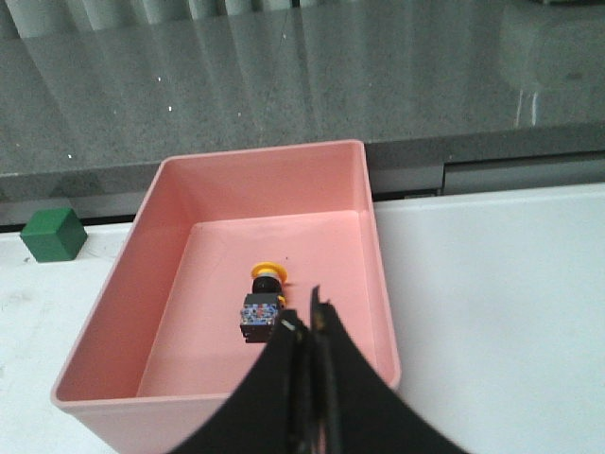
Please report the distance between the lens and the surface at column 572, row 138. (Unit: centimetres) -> 54.2 centimetres
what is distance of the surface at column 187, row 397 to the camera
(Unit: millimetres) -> 310 millimetres
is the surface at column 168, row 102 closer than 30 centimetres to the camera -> no
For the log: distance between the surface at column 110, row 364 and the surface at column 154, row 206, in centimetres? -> 17.6 centimetres
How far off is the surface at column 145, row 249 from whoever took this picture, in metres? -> 0.477 metres
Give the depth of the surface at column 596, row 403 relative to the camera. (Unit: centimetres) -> 37.9 centimetres
